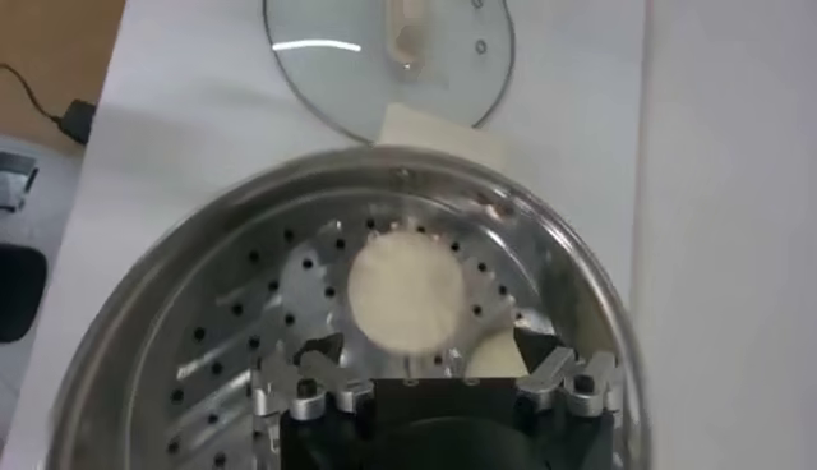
**I'm curious how wide the cream-white round bun at (x=410, y=318) is. Report lengths in millimetres. Answer in JSON.**
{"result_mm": 76}

